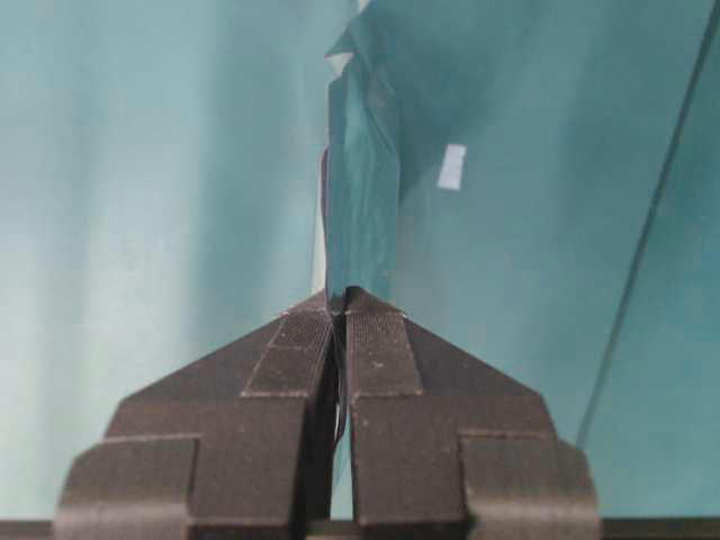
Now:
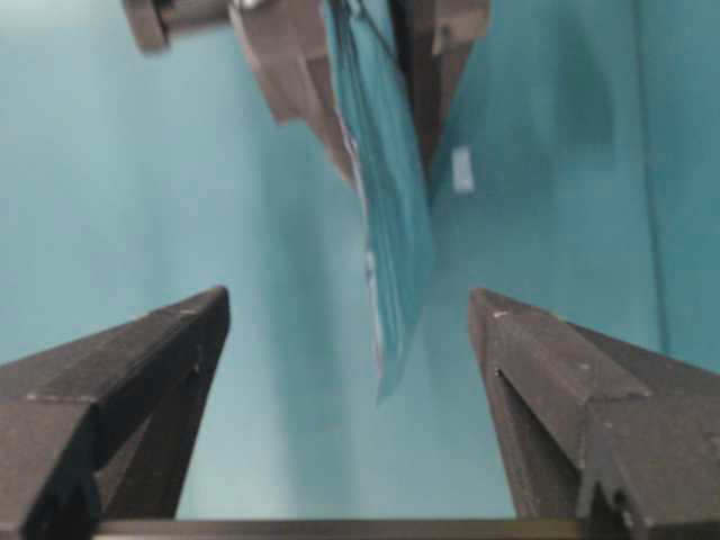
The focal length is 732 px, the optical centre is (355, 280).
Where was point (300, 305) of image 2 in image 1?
[235, 264]
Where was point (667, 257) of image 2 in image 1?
[631, 314]
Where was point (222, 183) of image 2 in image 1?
[174, 109]
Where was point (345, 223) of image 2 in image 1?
[306, 191]
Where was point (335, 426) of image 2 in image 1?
hidden
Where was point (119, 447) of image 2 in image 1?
on the gripper
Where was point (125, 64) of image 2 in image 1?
out of view
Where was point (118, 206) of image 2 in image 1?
[46, 102]
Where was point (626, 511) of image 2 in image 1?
on the gripper
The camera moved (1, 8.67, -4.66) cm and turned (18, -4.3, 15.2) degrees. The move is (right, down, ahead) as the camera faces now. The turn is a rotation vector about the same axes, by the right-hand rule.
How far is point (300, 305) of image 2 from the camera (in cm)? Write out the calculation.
Match in image 1: (235, 264)
Lens distortion: small
Corrected for the turn = (235, 264) rotated by (-18, 4.3, -15.2) degrees = (317, 523)
Disparity in y = 523 - 305 = 218 px
Pixels from centre = 523 - 280 = 243 px
Depth = (focal length * move down - pixels from centre * move ahead) / disparity = (732 * 8.67 - 243 * (-4.66)) / 218 = (6346.44 - (-1132.38)) / 218 = 7478.82 / 218 = 34.3 cm
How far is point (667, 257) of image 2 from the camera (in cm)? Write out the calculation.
Match in image 1: (631, 314)
Lens distortion: small
Corrected for the turn = (631, 314) rotated by (-18, 4.3, -15.2) degrees = (743, 468)
Disparity in y = 468 - 257 = 211 px
Pixels from centre = 468 - 280 = 188 px
Depth = (focal length * move down - pixels from centre * move ahead) / disparity = (732 * 8.67 - 188 * (-4.66)) / 211 = (6346.44 - (-876.08)) / 211 = 7222.52 / 211 = 34.2 cm
